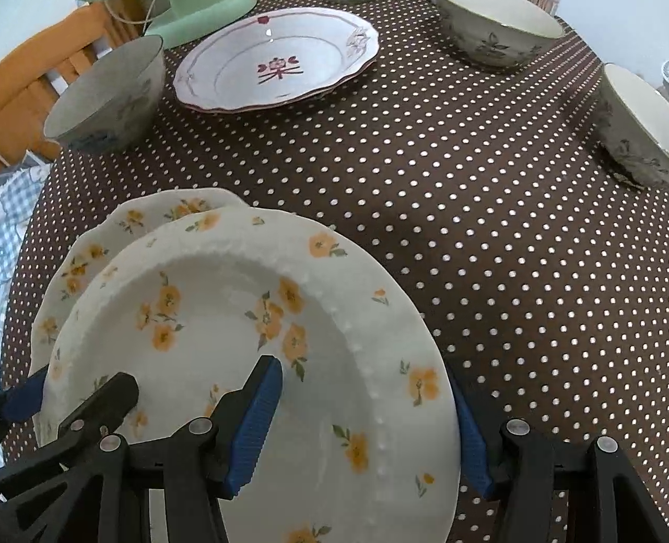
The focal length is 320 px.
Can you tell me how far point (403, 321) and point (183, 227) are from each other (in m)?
0.108

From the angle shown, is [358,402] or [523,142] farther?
[523,142]

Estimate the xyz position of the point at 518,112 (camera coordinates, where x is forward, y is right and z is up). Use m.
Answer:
(0.213, 0.150, 0.135)

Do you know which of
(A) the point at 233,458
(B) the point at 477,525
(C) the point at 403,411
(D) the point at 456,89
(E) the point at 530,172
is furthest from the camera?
(D) the point at 456,89

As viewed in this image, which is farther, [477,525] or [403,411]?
[477,525]

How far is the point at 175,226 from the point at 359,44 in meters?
0.201

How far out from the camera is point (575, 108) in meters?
0.218

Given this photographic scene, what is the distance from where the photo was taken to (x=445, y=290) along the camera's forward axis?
6.49 inches

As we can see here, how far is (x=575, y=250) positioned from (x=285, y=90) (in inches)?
9.49

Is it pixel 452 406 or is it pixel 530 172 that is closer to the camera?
pixel 452 406

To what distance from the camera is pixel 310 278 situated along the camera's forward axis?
115 millimetres

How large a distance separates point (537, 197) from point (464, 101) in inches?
3.96

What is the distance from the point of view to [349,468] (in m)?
0.093

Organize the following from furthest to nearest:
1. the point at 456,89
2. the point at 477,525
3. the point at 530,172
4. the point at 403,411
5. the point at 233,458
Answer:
1. the point at 456,89
2. the point at 530,172
3. the point at 477,525
4. the point at 403,411
5. the point at 233,458

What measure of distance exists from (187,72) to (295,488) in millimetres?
300

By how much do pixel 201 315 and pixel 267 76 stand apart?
0.682 ft

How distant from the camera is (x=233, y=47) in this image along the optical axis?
24.5 centimetres

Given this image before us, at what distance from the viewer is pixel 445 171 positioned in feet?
0.632

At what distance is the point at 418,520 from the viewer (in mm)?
71

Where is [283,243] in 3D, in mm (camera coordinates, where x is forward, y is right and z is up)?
(125, -20, 11)

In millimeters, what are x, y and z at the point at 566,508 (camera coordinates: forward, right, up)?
(111, 132, -138)

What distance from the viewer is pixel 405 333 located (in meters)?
0.099

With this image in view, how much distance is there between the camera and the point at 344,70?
0.641 feet
